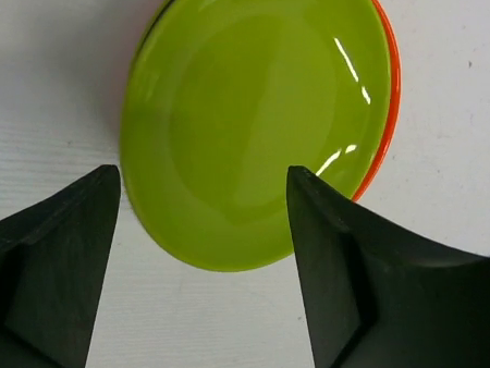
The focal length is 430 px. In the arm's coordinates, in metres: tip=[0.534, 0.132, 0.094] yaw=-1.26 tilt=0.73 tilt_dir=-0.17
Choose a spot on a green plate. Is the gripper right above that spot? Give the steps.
Green plate: pixel (260, 72)
Spot straight below the gripper: (158, 131)
Offset right in the picture: about 0.054 m
Offset up in the picture: about 0.025 m
Picture right, in the arm's axes = (cos(yaw), sin(yaw)) = (cos(-1.26), sin(-1.26)) = (0.306, -0.952)
Picture up, in the arm's axes = (-sin(yaw), cos(yaw)) = (0.952, 0.306)
Move = offset right * picture right + offset up * picture up = 0.054 * (0.306, -0.952) + 0.025 * (0.952, 0.306) = (0.040, -0.044) m
Goal = tip + move = (0.534, 0.132) + (0.040, -0.044) = (0.574, 0.088) m
Distance to move = sqrt(0.040^2 + (-0.044)^2) = 0.059 m
Lined up (within 0.02 m)? 0.059 >= 0.02, so no
